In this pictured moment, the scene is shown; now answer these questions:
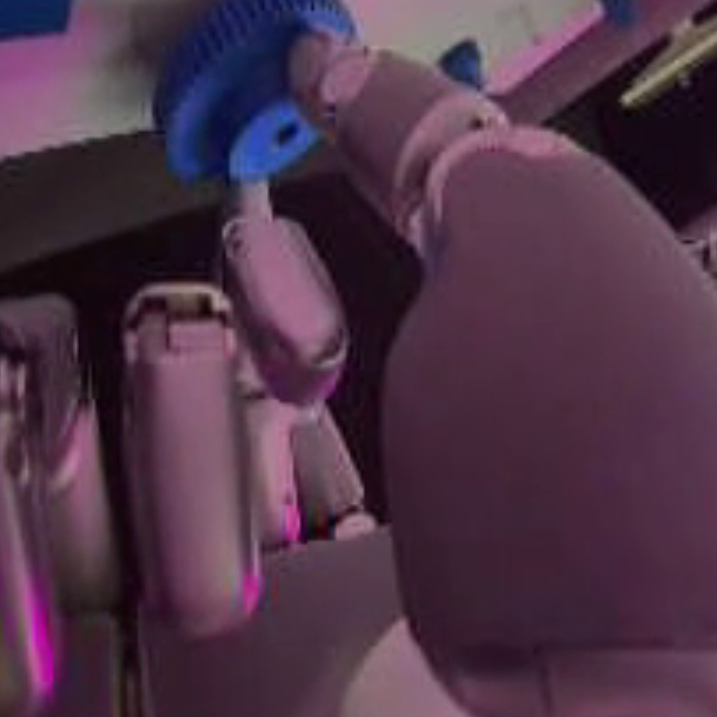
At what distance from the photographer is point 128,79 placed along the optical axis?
12.0cm

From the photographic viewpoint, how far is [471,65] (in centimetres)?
22.0

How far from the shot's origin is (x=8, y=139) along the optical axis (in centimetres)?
11.2

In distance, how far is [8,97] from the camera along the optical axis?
97 millimetres

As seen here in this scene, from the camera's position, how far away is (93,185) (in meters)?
0.177

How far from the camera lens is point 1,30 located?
4.5 centimetres

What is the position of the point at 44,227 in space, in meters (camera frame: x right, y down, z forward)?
(-0.139, -0.041, 0.182)

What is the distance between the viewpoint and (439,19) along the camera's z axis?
18.7cm

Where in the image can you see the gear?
(249, 72)

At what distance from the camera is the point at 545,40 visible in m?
0.294
